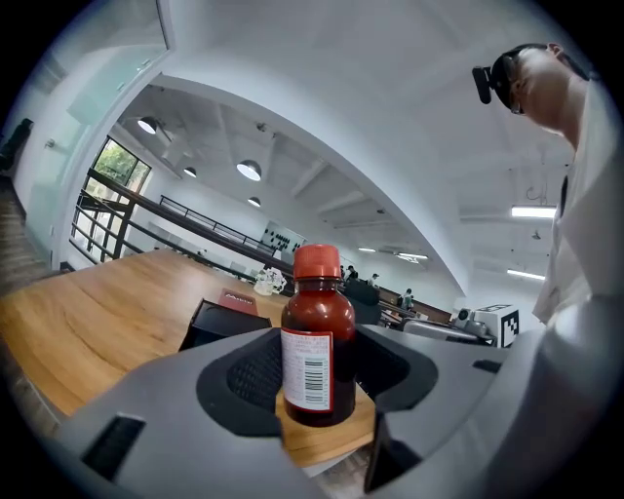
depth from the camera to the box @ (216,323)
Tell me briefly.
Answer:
Measured from the camera, the box @ (216,323) is 0.35 m away.
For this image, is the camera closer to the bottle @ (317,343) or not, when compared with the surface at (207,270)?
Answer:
Yes.
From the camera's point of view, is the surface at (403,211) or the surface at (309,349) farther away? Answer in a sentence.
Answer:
Checking the surface at (309,349) against the surface at (403,211), the farther from the camera turns out to be the surface at (403,211).
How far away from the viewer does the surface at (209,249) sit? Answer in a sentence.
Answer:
In camera coordinates, the surface at (209,249) has a depth of 5.00 m.
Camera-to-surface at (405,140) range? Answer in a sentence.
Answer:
From the lens, the surface at (405,140) is about 1.66 m away.
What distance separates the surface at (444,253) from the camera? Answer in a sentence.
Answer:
As far as I can tell, the surface at (444,253) is 2.28 m from the camera.
